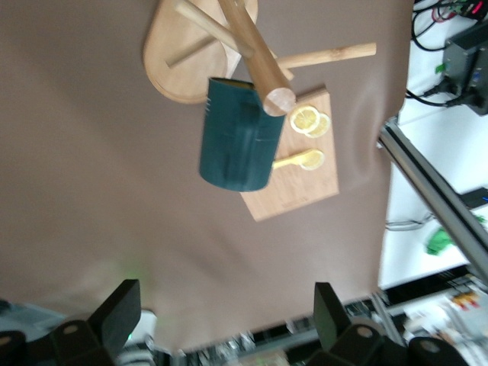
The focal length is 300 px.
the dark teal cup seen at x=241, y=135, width Something like 0.069 meters.
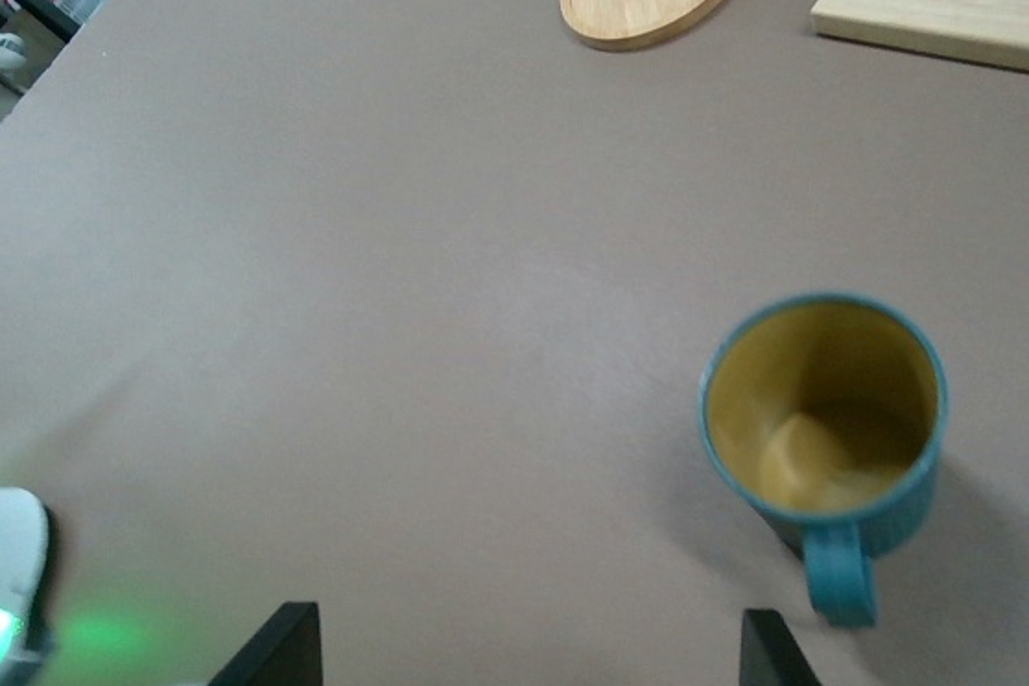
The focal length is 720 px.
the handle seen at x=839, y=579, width Something like 0.020 meters.
